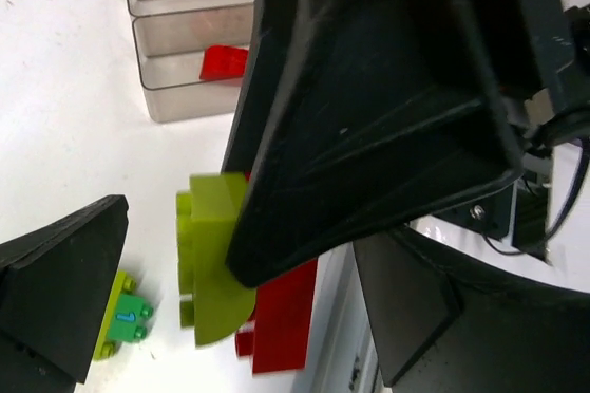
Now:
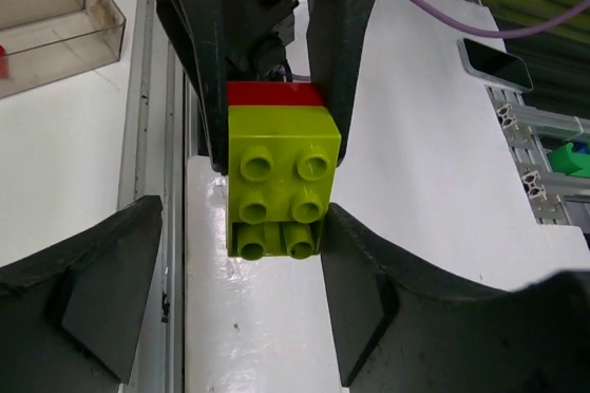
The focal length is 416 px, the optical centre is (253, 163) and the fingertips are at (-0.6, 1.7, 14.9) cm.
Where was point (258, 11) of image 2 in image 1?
[577, 76]
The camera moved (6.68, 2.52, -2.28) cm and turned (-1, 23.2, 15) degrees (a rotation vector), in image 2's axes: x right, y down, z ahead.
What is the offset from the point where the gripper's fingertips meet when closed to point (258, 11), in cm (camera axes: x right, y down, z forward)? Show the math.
In image 1: (577, 76)
Lens distortion: small
With the camera's turn undone = (577, 76) rotated by (1, -23.2, -15) degrees = (338, 37)
Shift in x = 338 - 258 = 80 px
Pixels from centre = 338 - 253 = 85 px
Depth = (focal length * move right - pixels from centre * move ahead) / shift = (416 * 6.68 - 85 * (-2.28)) / 80 = (2778.88 - (-193.8)) / 80 = 2972.68 / 80 = 37.2 cm
Right of the camera = (x - centre x) * depth / focal length = (258 - 253) * 37.2 / 416 = 0.4 cm
Down from the camera = (y - centre y) * depth / focal length = (11 - 163) * 37.2 / 416 = -13.6 cm
From the fingertips = (right, down, depth) - fingertips = (0.4, -13.6, 37.2) - (-0.6, 1.7, 14.9) = (1.0, -15.3, 22.3) cm
Would the fingertips close on that exact spot? no
